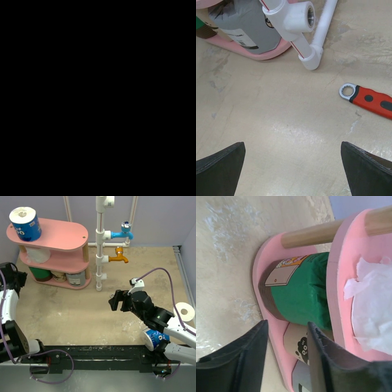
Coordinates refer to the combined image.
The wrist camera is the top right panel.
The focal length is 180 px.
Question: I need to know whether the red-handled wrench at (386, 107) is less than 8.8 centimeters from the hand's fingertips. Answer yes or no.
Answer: No.

